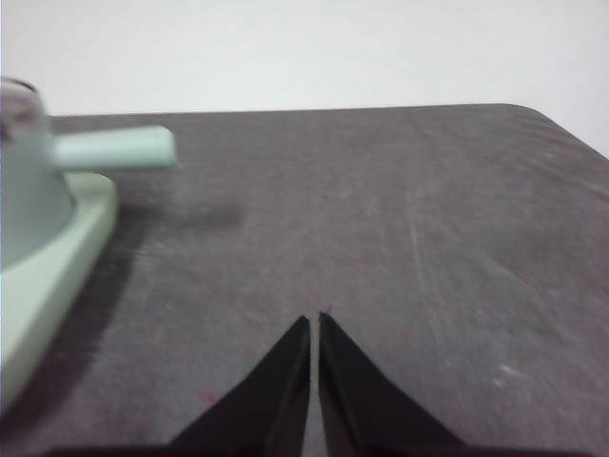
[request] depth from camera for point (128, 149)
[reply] 29.9 centimetres
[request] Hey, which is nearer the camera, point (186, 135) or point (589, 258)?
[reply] point (589, 258)
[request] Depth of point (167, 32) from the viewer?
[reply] 63.4 centimetres
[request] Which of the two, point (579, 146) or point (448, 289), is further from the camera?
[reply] point (579, 146)
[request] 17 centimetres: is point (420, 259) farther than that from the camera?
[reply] yep
